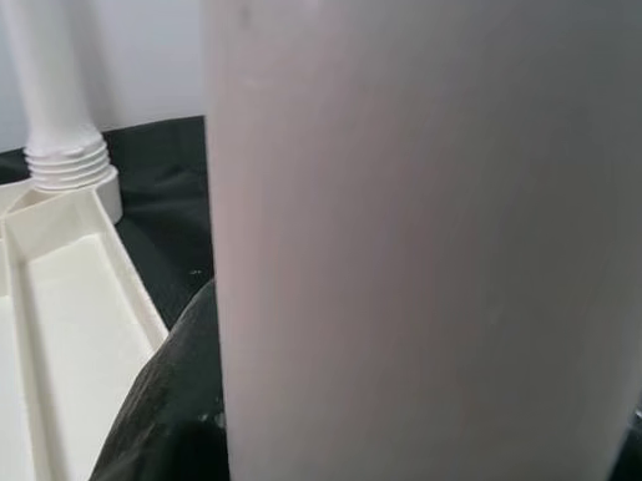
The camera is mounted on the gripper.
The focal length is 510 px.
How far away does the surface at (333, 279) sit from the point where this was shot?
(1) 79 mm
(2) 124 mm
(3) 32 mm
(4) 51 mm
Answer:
4
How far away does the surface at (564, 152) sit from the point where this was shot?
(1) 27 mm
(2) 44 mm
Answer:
2
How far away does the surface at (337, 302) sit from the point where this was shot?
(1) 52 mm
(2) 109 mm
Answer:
1
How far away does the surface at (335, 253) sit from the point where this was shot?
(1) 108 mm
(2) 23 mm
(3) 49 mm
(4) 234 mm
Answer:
3
